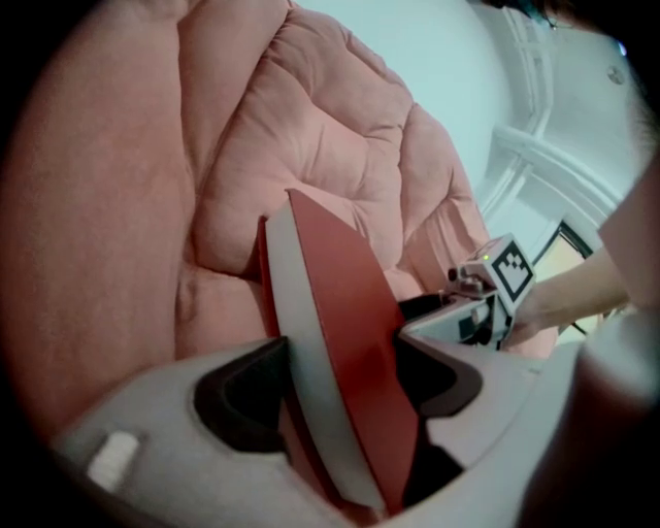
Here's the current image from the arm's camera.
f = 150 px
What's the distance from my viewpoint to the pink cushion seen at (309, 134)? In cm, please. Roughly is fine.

about 18 centimeters

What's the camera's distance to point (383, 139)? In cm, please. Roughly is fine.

about 26 centimeters

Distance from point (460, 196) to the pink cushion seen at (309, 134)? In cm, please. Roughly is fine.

about 33 centimeters

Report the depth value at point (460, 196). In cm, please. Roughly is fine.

about 27 centimeters

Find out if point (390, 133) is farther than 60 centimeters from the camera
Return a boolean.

false

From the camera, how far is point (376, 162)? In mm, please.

about 265 millimeters

